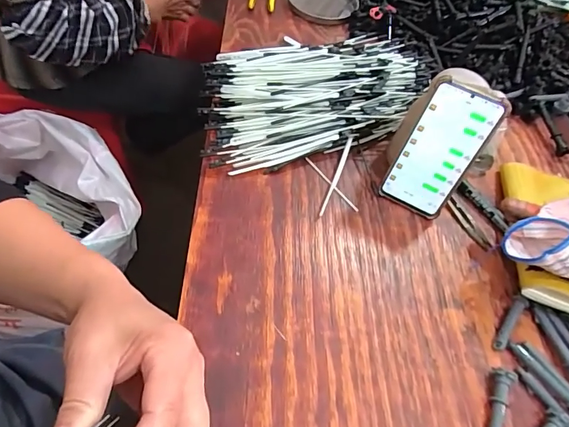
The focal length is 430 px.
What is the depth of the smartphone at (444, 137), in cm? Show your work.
Opposite edges: (486, 86), (402, 204)
Real size across the line of sight ≈ 16.7 cm
Apparent size = sqrt((486 - 402)^2 + (204 - 86)^2) = 145 px
Depth = focal length * real size / apparent size = 430 * 16.7 / 145 = 49.5 cm
